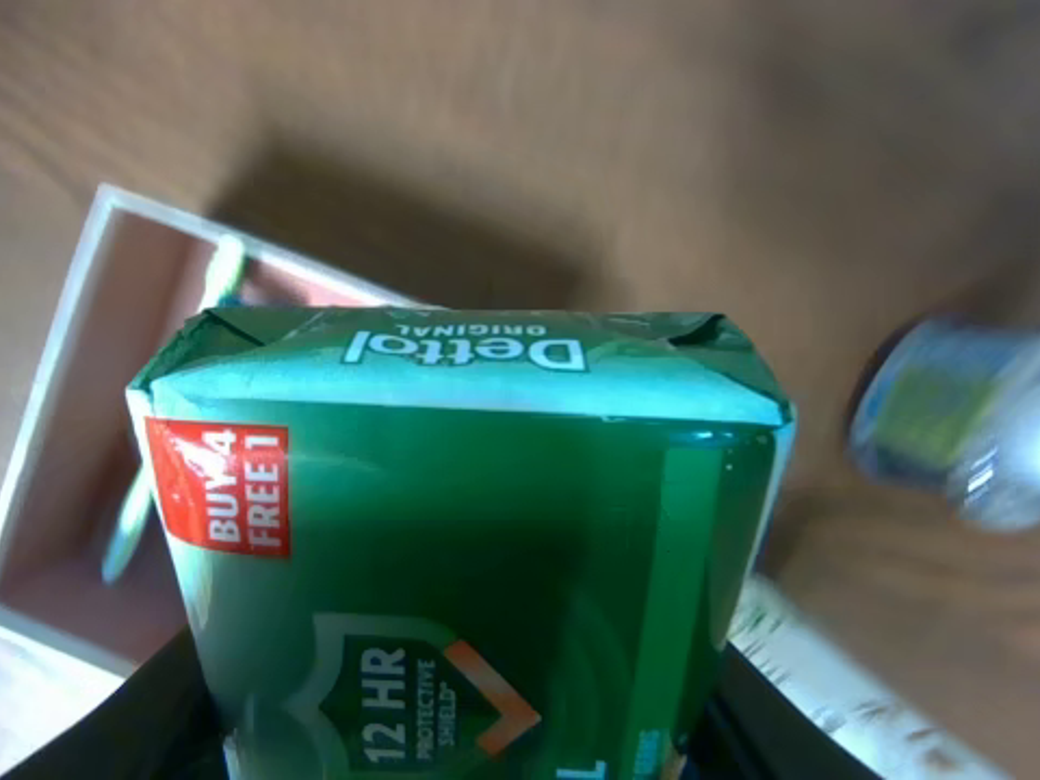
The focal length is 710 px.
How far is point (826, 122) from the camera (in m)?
0.343
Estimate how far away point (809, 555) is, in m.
0.367
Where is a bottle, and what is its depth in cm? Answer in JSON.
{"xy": [1004, 421], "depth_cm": 25.5}
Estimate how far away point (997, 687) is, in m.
0.370
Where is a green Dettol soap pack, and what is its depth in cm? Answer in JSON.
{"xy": [469, 484], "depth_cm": 5.5}
